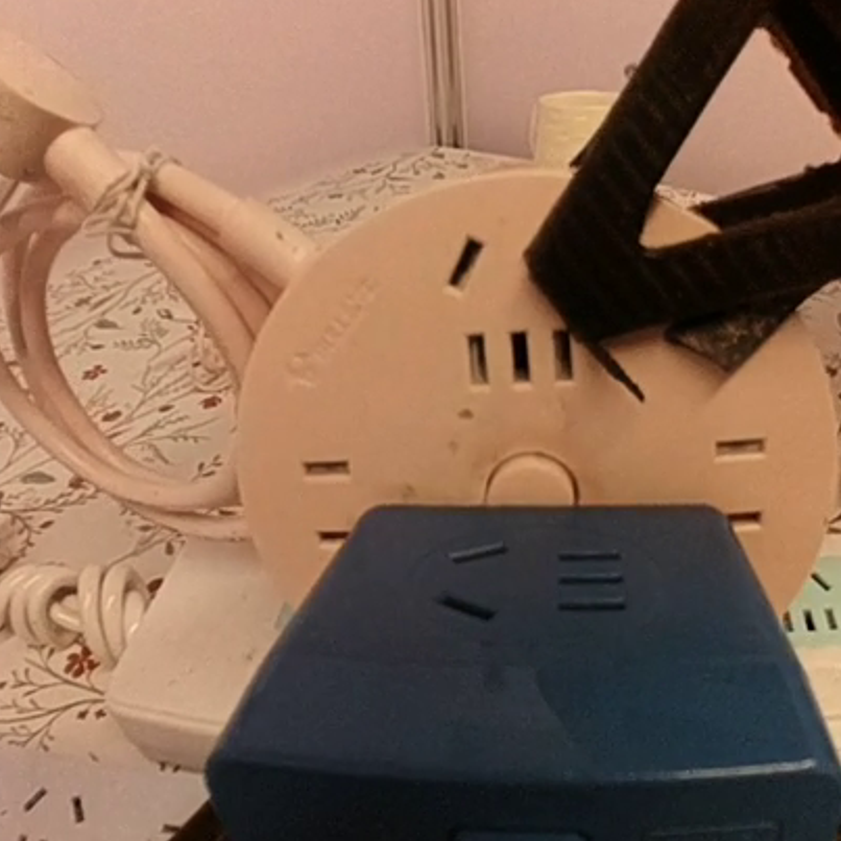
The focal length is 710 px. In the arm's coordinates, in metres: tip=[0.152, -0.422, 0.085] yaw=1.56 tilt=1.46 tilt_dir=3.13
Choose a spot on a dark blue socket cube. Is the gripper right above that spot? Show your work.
Dark blue socket cube: at (547, 712)
Going straight down, the gripper lands at: (532, 765)
Gap right in the image ≈ 0.001 m
Gap up in the image ≈ -0.016 m (measured parallel to the ground, though from here the point appears above the landing spot)
Image right, in the arm's axes = (cos(yaw), sin(yaw)) = (cos(1.56), sin(1.56)) = (0.011, 1.000)
Image up, in the arm's axes = (-sin(yaw), cos(yaw)) = (-1.000, 0.011)
Move = gap right * image right + gap up * image up = 0.001 * (0.011, 1.000) + (-0.016) * (-1.000, 0.011) = (0.016, 0.001) m
New position = tip + move = (0.152, -0.422) + (0.016, 0.001) = (0.168, -0.421) m
Length of the move = sqrt(0.016^2 + 0.001^2) = 0.016 m
Lined up (within 0.02 m)? 0.016 < 0.02, so yes
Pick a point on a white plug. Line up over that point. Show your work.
White plug: at (1, 103)
Going straight down, the gripper lands at: (532, 765)
Gap right in the image ≈ -0.088 m
Gap up in the image ≈ 0.048 m
Image right, in the arm's axes = (cos(yaw), sin(yaw)) = (cos(1.56), sin(1.56)) = (0.011, 1.000)
Image up, in the arm's axes = (-sin(yaw), cos(yaw)) = (-1.000, 0.011)
Move = gap right * image right + gap up * image up = -0.088 * (0.011, 1.000) + 0.048 * (-1.000, 0.011) = (-0.049, -0.087) m
New position = tip + move = (0.152, -0.422) + (-0.049, -0.087) = (0.103, -0.509) m
Length of the move = sqrt((-0.049)^2 + (-0.087)^2) = 0.100 m
Already lined up (within 0.02 m)? 0.100 >= 0.02, so no
